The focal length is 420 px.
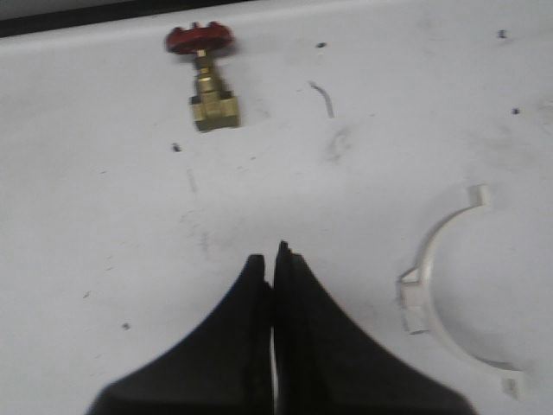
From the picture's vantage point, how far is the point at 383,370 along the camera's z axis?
67 mm

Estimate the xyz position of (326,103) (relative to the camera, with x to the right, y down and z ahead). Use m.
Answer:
(0.039, -0.068, 0.341)

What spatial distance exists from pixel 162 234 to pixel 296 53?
18.1 cm

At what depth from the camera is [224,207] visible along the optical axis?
1.080 feet

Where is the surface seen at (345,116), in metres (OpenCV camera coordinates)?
(0.054, -0.058, 0.339)

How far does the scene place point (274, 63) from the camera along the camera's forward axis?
1.133 ft

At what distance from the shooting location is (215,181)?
1.090ft

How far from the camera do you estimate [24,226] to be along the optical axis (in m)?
0.328

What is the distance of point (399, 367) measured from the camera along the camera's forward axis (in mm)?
69

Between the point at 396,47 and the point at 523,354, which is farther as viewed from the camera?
the point at 396,47

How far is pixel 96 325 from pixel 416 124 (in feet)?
0.947

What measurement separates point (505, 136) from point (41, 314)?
379 millimetres

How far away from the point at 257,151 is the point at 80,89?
0.497ft

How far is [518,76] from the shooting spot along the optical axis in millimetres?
342

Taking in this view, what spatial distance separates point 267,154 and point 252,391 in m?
0.278

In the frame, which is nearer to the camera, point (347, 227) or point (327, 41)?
point (347, 227)

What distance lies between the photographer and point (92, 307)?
0.319 metres

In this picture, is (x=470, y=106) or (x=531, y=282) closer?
(x=531, y=282)

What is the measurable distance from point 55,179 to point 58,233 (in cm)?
4.3

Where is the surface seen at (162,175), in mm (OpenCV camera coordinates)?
(-91, -10, 333)

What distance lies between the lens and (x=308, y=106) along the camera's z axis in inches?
13.40
